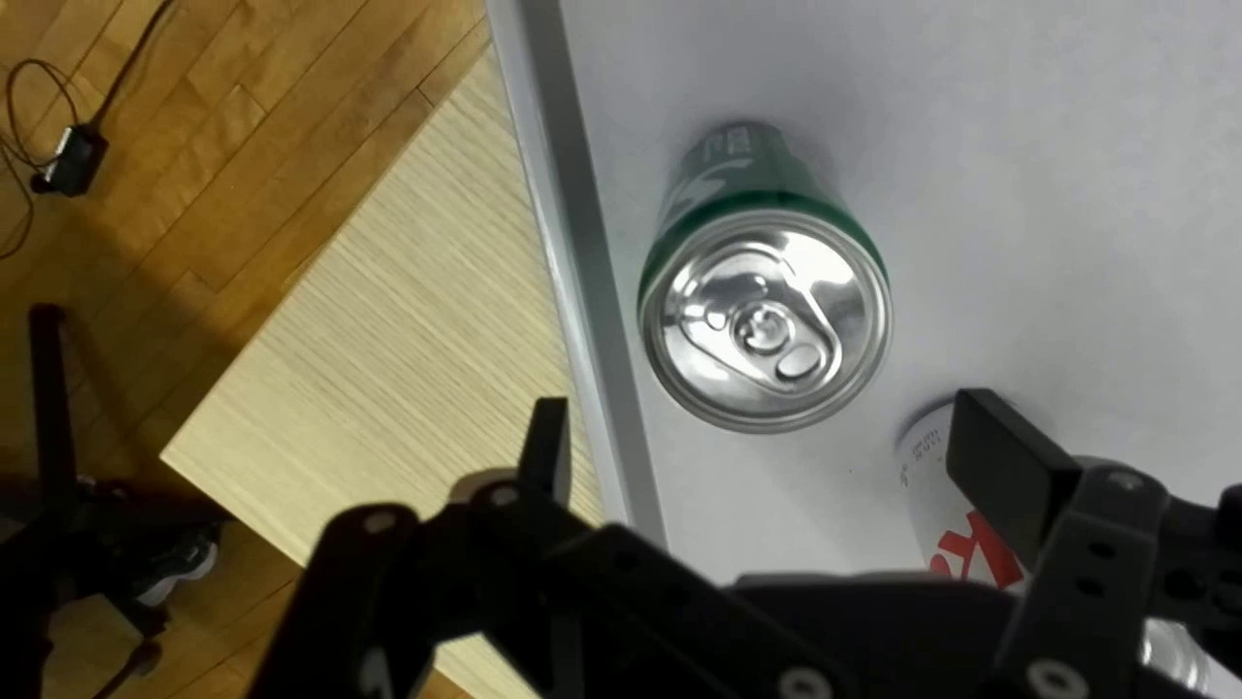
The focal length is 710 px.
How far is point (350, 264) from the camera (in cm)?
28.0
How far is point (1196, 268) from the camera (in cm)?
23.3
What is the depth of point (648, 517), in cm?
30.0
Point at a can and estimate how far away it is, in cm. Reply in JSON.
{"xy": [765, 307], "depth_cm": 14.8}
